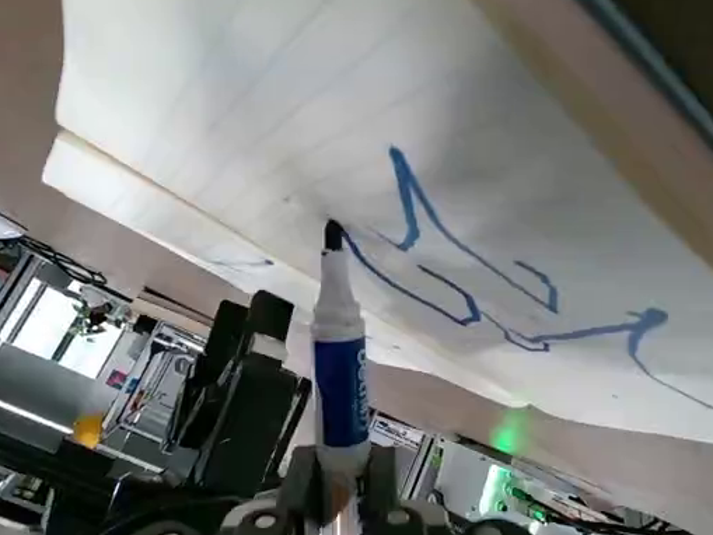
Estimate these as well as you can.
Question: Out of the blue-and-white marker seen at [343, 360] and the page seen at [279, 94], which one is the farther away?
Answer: the blue-and-white marker

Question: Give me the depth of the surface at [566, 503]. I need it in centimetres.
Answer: around 84.6 cm

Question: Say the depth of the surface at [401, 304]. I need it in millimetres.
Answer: around 180 mm

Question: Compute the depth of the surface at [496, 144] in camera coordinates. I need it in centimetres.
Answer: around 7.7 cm

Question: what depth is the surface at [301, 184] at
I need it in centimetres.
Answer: around 12.2 cm

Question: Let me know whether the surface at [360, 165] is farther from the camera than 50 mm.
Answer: yes

